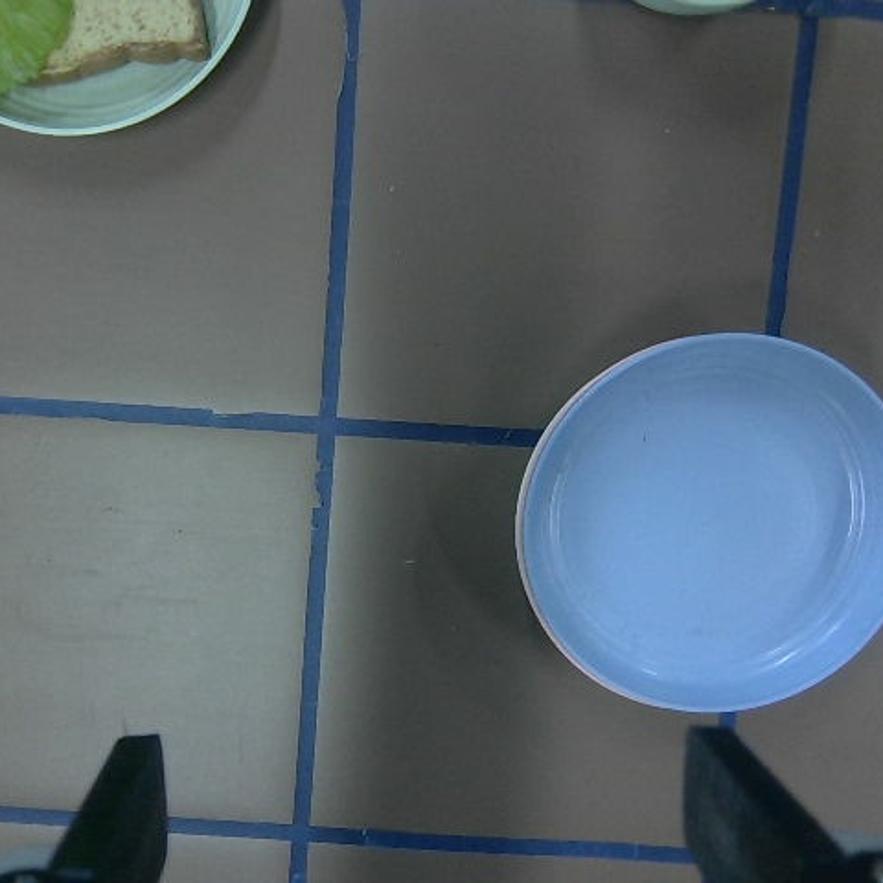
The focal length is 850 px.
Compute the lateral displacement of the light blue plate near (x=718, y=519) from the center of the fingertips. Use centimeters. right by 19.0
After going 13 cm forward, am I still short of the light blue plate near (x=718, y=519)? yes
